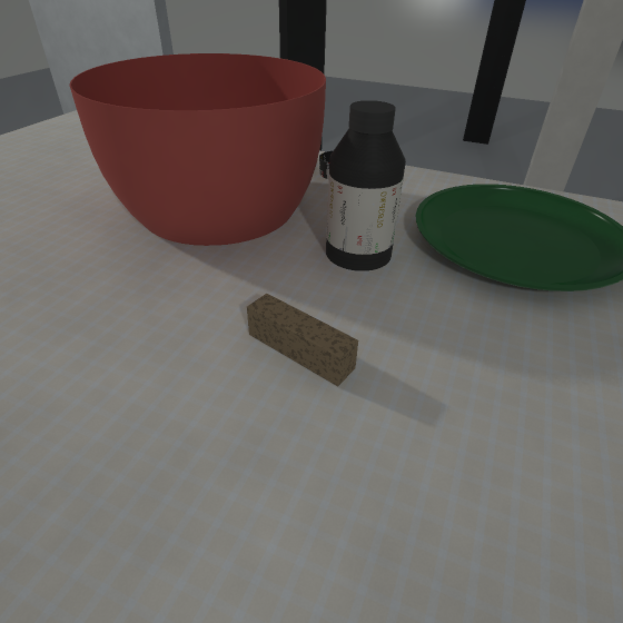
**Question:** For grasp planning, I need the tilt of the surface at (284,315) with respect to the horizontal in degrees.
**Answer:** 0

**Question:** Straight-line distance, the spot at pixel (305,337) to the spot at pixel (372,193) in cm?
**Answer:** 11.9

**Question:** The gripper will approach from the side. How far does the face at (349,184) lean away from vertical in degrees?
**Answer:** 1

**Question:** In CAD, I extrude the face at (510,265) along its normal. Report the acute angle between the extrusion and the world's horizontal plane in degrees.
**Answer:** 90

